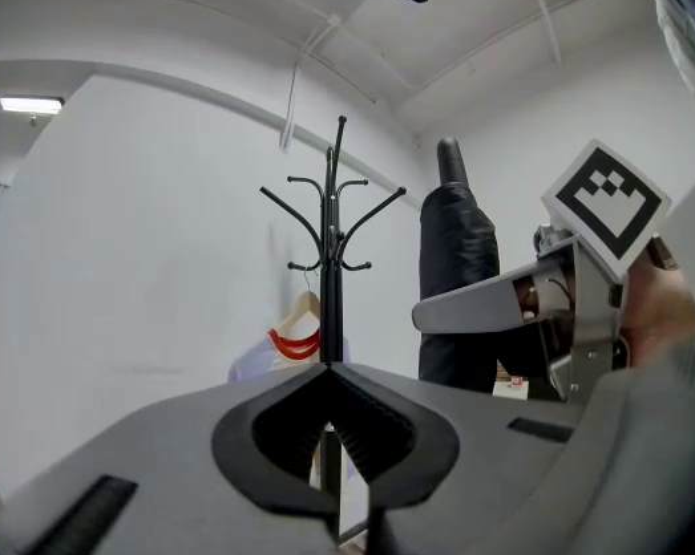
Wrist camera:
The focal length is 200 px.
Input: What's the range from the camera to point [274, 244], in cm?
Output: around 74.3 centimeters
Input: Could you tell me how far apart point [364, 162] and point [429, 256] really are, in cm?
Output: around 125.6 centimeters
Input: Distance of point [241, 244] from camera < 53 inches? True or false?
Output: true
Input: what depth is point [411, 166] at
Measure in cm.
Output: around 168.2 centimeters
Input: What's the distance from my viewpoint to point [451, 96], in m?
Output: around 1.458 meters
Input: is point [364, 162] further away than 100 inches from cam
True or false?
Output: false
